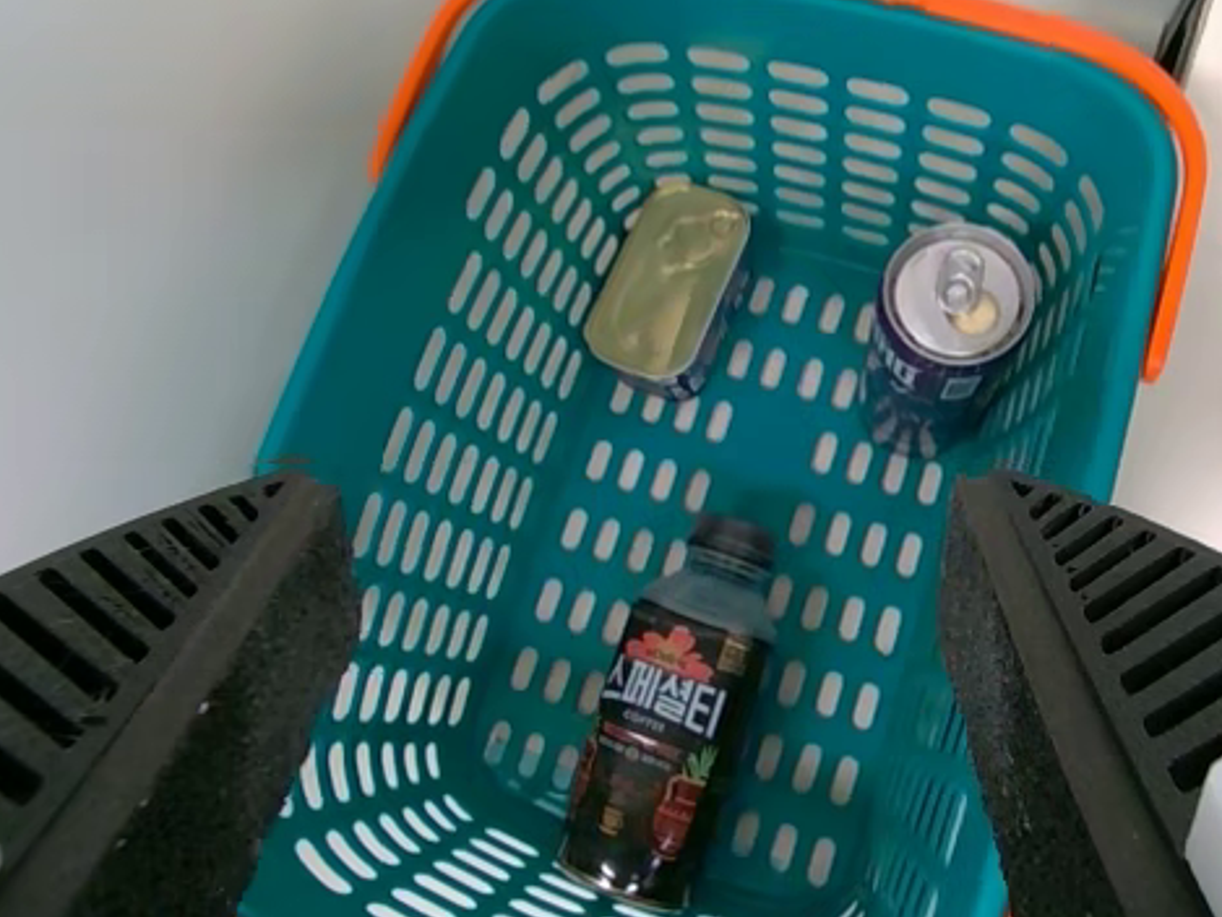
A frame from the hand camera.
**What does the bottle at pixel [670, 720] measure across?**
0.063 m wide.

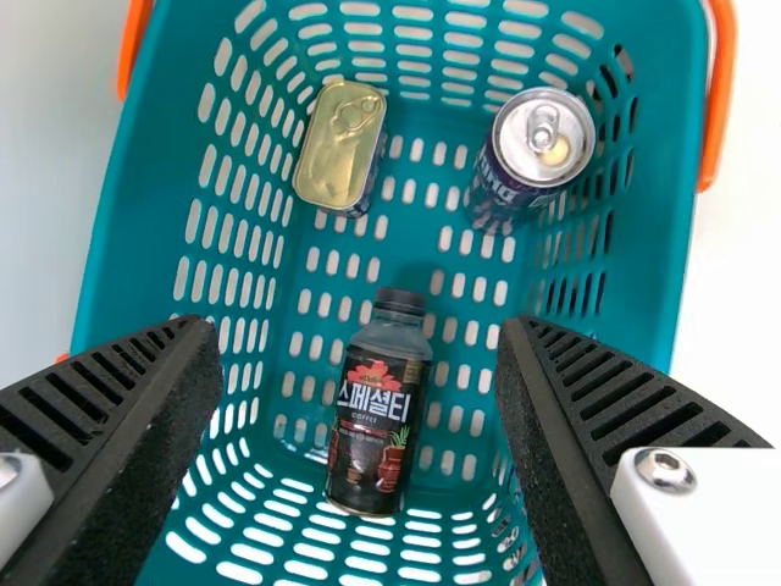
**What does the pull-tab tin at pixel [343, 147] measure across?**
0.059 m wide.

